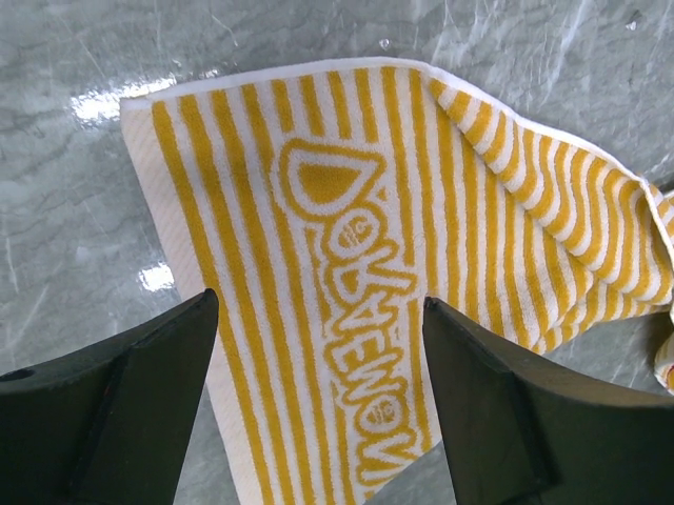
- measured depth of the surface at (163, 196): 23 centimeters.
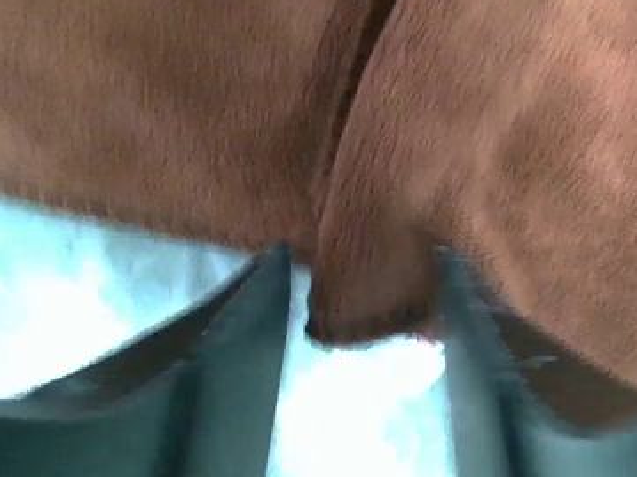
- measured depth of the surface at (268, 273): 13 centimeters.
